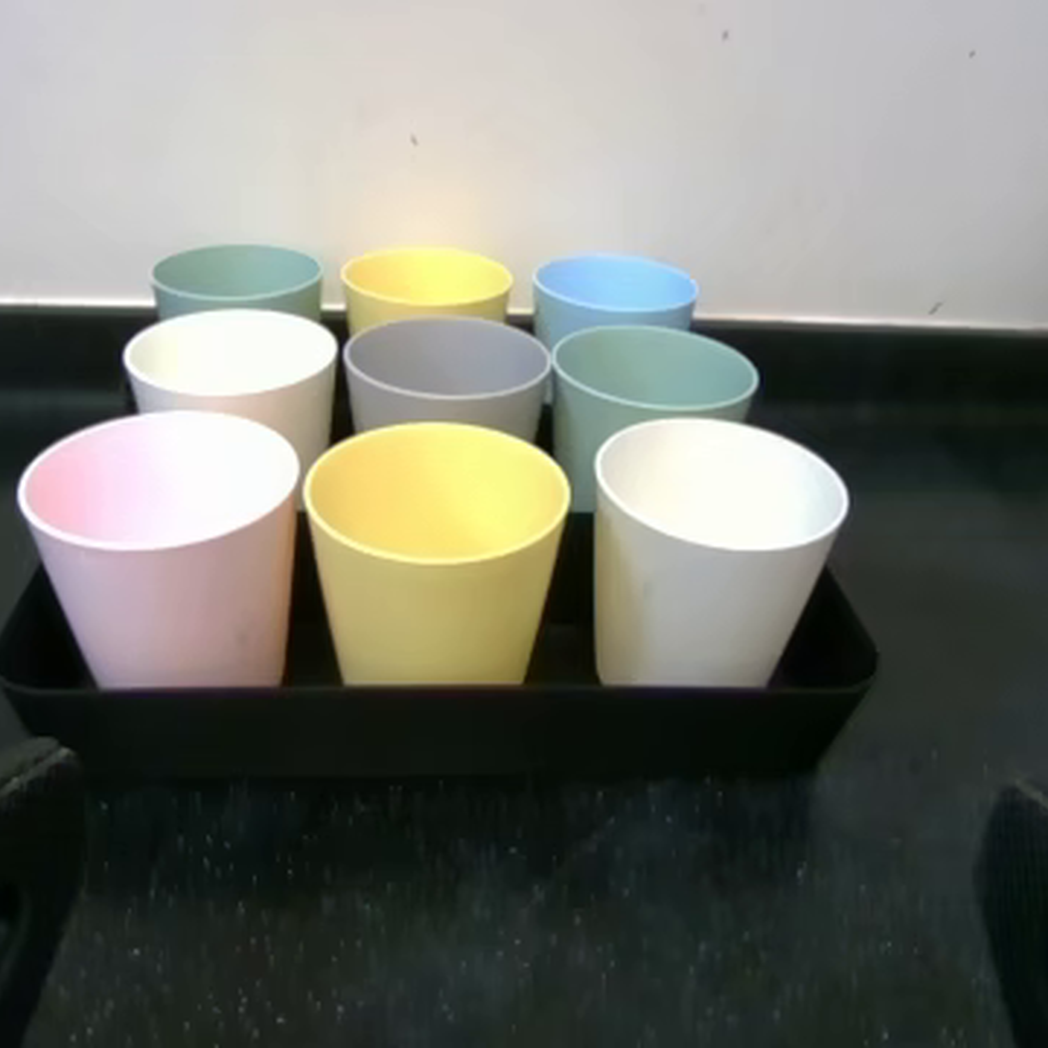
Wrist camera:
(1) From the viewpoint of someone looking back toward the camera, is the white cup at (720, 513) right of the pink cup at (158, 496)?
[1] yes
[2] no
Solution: 2
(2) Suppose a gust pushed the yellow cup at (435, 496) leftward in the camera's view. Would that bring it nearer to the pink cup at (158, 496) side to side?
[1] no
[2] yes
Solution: 2
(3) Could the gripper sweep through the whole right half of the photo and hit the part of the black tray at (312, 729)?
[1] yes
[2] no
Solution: 2
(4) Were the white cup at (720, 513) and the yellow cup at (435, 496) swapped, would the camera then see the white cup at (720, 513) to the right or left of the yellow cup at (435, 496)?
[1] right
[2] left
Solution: 2
